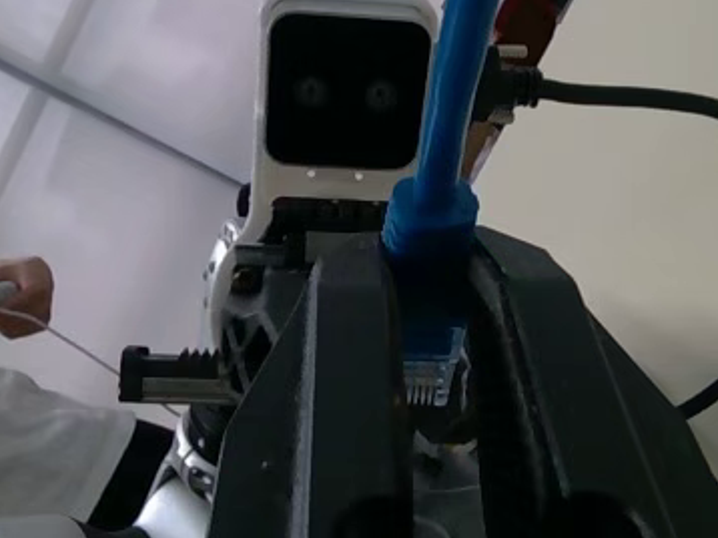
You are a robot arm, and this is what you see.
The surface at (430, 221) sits 8.9 cm from the camera.
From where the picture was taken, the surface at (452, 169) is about 8.7 cm away.
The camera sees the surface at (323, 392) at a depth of 6.6 cm.
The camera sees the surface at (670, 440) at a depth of 6.7 cm.
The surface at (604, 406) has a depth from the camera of 6.7 cm.
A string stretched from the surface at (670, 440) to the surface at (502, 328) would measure 1.7 cm.
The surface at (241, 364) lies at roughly 19.0 cm from the camera.
